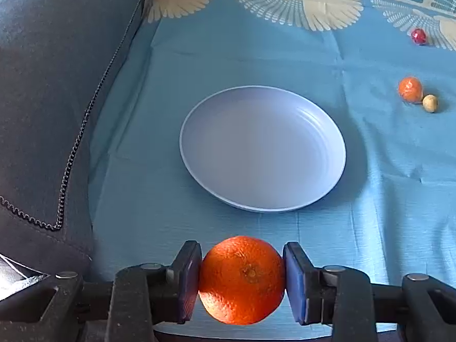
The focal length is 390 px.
- In the camera's view, which way would the small pale fruit at column 429, row 102 need to slide to line up with the round orange fruit at column 242, row 270: left or right?
a) right b) left
- b
- If something struck the blue cloth at column 414, row 193 on its left as seen in the photo, would the blue cloth at column 414, row 193 move toward the edge or the middle of the frame?
a) the edge b) the middle
- a
- Going to the round orange fruit at column 242, row 270 after the small pale fruit at column 429, row 102, would the gripper head right or left?
a) right b) left
- b
- If the round orange fruit at column 242, row 270 were moved to exactly where the small pale fruit at column 429, row 102 is, would it look bigger in the photo?
a) no b) yes
- a
